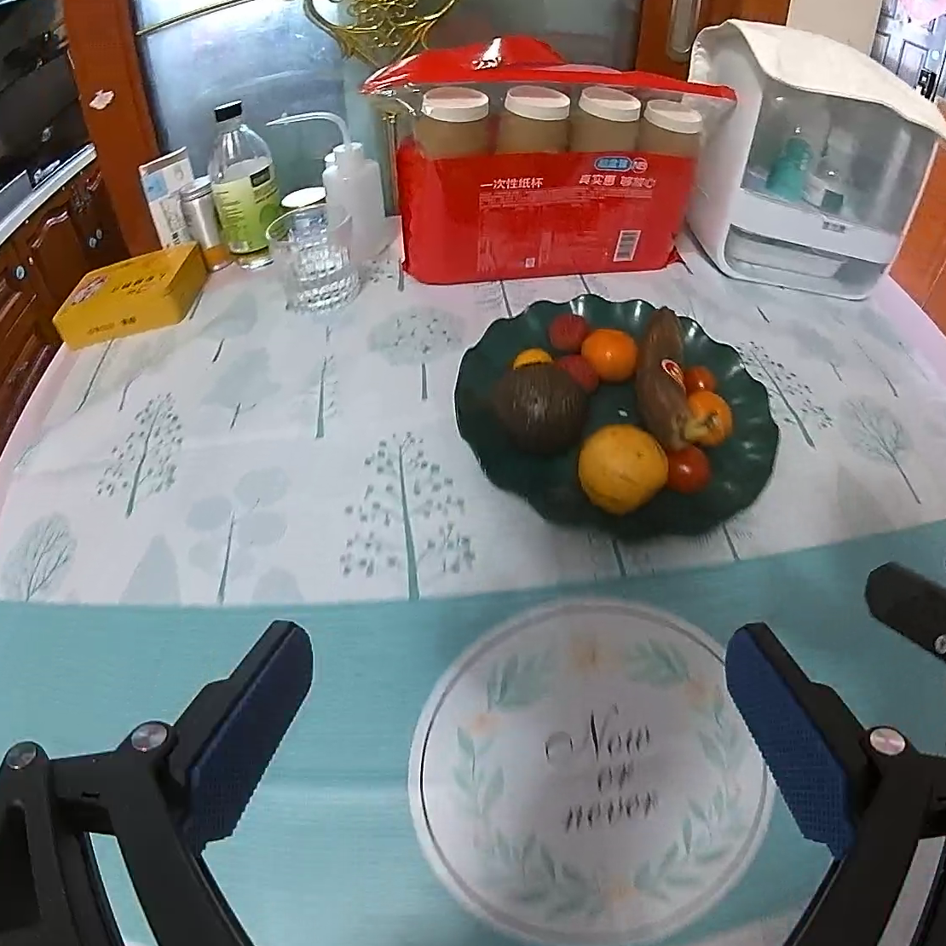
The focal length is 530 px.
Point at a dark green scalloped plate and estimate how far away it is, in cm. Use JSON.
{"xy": [740, 464], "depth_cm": 34.8}
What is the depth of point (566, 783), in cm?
24.2
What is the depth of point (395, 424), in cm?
38.0
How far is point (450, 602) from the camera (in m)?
0.302
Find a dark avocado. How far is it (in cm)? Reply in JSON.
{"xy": [541, 407], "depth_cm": 32.2}
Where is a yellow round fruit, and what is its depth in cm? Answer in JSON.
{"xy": [622, 464], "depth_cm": 30.3}
